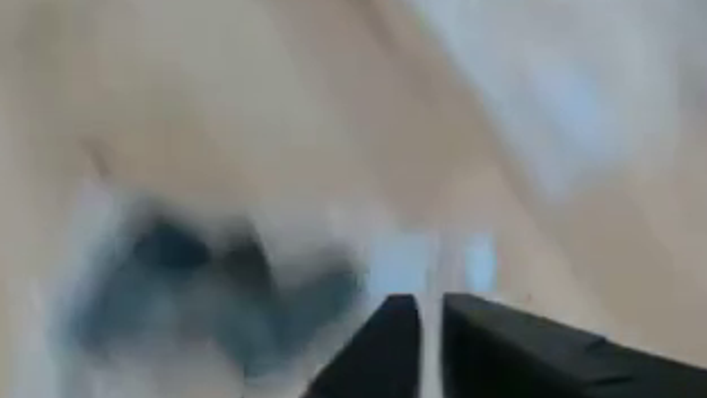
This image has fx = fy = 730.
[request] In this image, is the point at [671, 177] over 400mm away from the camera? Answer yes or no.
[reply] no
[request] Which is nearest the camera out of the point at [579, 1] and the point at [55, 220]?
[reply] the point at [55, 220]
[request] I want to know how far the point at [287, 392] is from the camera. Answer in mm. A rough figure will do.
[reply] 243mm
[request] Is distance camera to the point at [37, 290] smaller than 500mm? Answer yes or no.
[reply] yes
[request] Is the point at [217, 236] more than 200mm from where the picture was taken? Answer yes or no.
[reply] yes
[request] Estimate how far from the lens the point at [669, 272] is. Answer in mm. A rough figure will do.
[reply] 266mm
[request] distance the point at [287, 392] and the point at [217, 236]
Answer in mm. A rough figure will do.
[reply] 68mm
